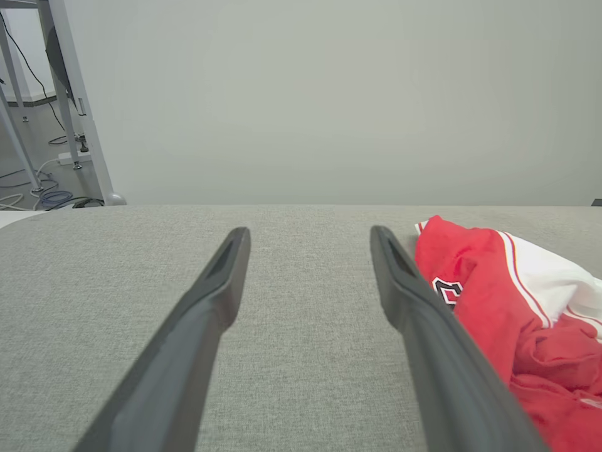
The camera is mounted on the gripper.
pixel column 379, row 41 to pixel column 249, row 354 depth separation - 30.3 cm.
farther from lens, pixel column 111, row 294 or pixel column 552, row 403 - Pixel column 111, row 294.
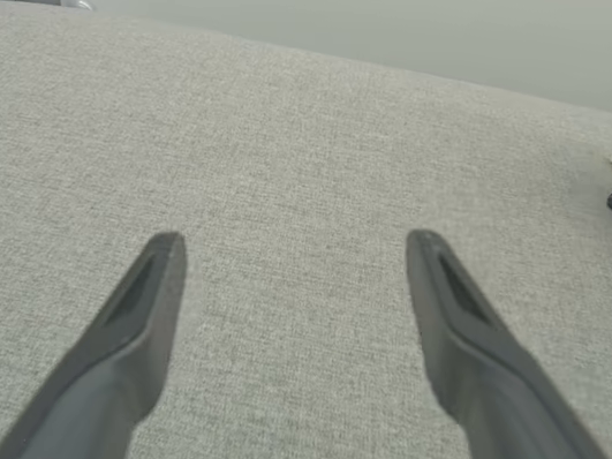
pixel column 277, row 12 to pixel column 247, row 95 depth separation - 31.0 cm.
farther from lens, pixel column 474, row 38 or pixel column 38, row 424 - Pixel column 474, row 38.
